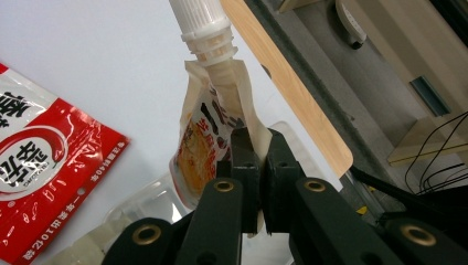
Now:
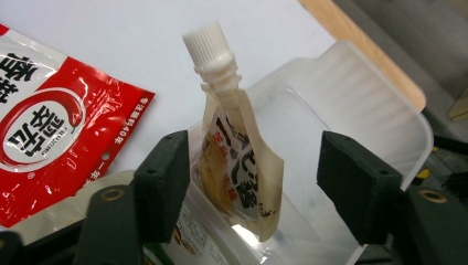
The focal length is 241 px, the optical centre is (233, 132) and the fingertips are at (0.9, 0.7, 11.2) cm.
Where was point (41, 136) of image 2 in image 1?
[25, 168]
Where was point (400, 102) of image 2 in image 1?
[319, 172]
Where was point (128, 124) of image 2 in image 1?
[104, 164]
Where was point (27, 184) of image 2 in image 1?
[7, 211]
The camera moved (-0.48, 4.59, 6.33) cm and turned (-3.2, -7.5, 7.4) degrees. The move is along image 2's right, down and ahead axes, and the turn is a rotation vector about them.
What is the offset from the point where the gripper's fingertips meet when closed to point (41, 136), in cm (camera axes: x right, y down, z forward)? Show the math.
Same point in image 1: (25, 168)
Lens distortion: small
Without the rotation = (25, 168) rotated by (3.2, 7.5, -7.4) degrees = (81, 174)
Parallax in x = 81 - 41 = 40 px
Pixels from centre = 81 - 233 = -152 px
Depth = (focal length * move right - pixels from centre * move ahead) / parallax = (241 * (-0.48) - (-152) * 6.33) / 40 = (-115.68 - (-962.16)) / 40 = 846.48 / 40 = 21.2 cm
Right of the camera ~ -17.1 cm
Down from the camera ~ 0.4 cm
Offset = (right, down, depth) - fingertips = (-17.1, 0.4, 21.2) - (0.9, 0.7, 11.2) = (-18.0, -0.3, 10.0) cm
Is that point where the fingertips would close? no
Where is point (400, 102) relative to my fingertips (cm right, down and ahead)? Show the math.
Same point in image 1: (319, 172)
Lens distortion: small
Without the rotation = (319, 172) rotated by (3.2, 7.5, -7.4) degrees = (360, 146)
Parallax in y = 146 - 102 = 44 px
Pixels from centre = 146 - 132 = 14 px
Depth = (focal length * move down - pixels from centre * move ahead) / parallax = (241 * 4.59 - 14 * 6.33) / 44 = (1106.19 - 88.62) / 44 = 1017.57 / 44 = 23.1 cm
Right of the camera = (x - centre x) * depth / focal length = (400 - 233) * 23.1 / 241 = 16.0 cm
Down from the camera = (y - centre y) * depth / focal length = (102 - 132) * 23.1 / 241 = -2.9 cm
Offset = (right, down, depth) - fingertips = (16.0, -2.9, 23.1) - (0.9, 0.7, 11.2) = (15.1, -3.6, 11.9) cm
Is that point where the fingertips would close? no
